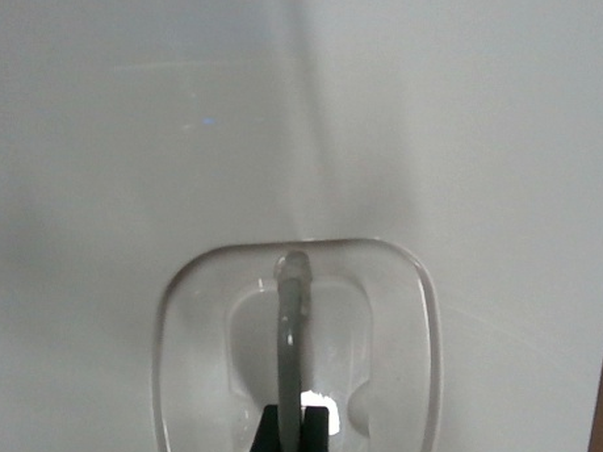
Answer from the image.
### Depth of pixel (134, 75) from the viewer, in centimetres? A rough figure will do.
Roughly 16 centimetres.

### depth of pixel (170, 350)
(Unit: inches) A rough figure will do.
7 inches, roughly.

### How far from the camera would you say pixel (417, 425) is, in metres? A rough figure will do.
I'd say 0.18 metres.

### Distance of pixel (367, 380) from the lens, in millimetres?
Approximately 171 millimetres.

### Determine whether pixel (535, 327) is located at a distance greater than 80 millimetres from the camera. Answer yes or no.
Yes

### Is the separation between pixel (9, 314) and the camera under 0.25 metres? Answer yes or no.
Yes

